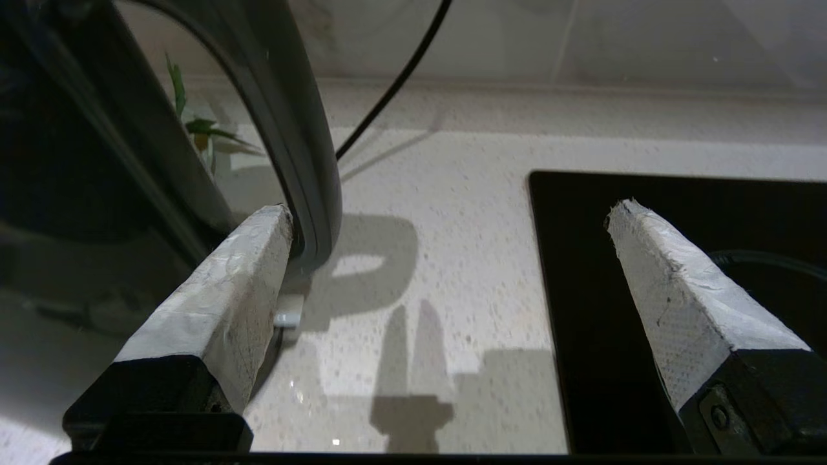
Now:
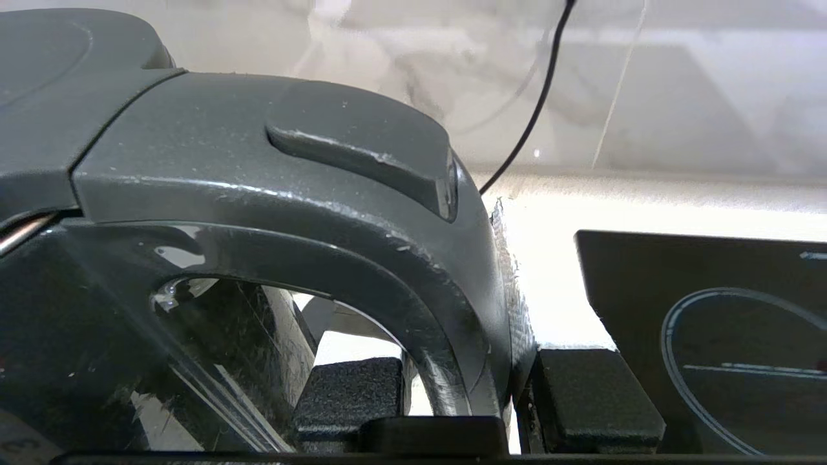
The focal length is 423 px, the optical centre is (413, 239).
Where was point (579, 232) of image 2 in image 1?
[533, 172]
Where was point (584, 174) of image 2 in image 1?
[541, 90]
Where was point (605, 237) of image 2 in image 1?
[571, 177]
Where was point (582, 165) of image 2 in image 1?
[538, 74]
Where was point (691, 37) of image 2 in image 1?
out of view
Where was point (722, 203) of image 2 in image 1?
[727, 132]
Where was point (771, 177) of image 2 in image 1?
[796, 94]
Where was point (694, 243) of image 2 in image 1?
[690, 188]
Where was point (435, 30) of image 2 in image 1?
out of view
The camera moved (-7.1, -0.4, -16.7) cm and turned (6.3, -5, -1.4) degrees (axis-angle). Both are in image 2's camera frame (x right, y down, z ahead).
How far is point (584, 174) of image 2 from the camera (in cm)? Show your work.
Match in image 1: (541, 90)
Lens distortion: small
Without the rotation = (541, 90) rotated by (-6.3, 5, 1.4) degrees = (581, 140)
Shift in y = 140 − 174 = -34 px
Pixels from centre = 140 − 239 = -99 px
Depth = (focal length × move down − pixels from centre × move ahead) / shift = (423 × (-0.4) − (-99) × (-16.7)) / (-34) = (-169.2 − 1653.3) / (-34) = -1822.5 / (-34) = 53.6 cm
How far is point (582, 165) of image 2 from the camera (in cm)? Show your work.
Match in image 1: (538, 74)
Lens distortion: small
Without the rotation = (538, 74) rotated by (-6.3, 5, 1.4) degrees = (577, 125)
Shift in y = 125 − 165 = -40 px
Pixels from centre = 125 − 239 = -114 px
Depth = (focal length × move down − pixels from centre × move ahead) / shift = (423 × (-0.4) − (-114) × (-16.7)) / (-40) = (-169.2 − 1903.8) / (-40) = -2073 / (-40) = 51.8 cm
